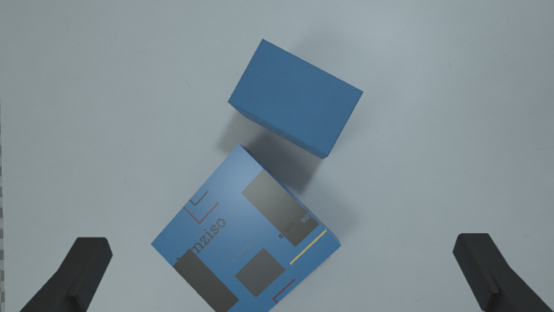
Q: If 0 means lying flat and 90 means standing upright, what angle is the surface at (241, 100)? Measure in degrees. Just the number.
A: 0
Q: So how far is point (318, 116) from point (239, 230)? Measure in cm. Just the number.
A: 11.1
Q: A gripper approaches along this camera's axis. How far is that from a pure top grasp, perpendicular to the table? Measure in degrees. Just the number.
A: 5
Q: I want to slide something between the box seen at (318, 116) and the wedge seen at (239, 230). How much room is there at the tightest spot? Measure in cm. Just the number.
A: 2.1
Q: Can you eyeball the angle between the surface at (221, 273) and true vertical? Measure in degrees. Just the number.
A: 74
